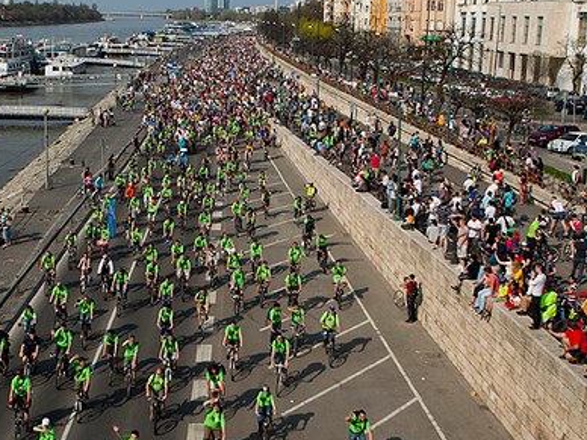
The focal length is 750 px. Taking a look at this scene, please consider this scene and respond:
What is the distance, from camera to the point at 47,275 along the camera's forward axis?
2324cm

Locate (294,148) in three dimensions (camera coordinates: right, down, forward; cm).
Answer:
(0, -423, 4499)

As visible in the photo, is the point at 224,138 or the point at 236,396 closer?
the point at 236,396

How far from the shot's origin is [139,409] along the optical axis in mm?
16474

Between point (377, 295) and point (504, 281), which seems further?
point (377, 295)

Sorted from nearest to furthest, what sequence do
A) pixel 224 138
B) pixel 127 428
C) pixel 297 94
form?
pixel 127 428
pixel 224 138
pixel 297 94

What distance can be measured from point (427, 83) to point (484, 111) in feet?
52.6

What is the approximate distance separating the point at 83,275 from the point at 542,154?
26.8 meters

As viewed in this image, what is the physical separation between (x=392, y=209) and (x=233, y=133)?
84.4 feet

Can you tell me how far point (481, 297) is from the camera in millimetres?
17504

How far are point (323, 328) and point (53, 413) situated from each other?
7.97 meters

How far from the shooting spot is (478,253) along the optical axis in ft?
68.2

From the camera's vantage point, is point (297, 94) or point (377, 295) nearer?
point (377, 295)

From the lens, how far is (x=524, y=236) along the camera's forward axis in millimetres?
24663

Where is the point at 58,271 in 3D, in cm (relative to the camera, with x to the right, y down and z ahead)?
(-801, 176, 2507)

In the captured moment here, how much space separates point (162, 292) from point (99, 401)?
152 inches

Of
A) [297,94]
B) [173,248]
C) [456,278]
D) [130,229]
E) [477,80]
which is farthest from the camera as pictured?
[297,94]

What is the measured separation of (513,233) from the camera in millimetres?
22181

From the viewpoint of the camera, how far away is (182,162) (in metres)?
41.5

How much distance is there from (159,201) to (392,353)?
17368 mm

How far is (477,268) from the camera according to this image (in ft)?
61.6

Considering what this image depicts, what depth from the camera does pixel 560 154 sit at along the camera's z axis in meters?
40.2

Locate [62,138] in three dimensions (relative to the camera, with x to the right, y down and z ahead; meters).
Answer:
(-18.84, -6.67, 60.03)
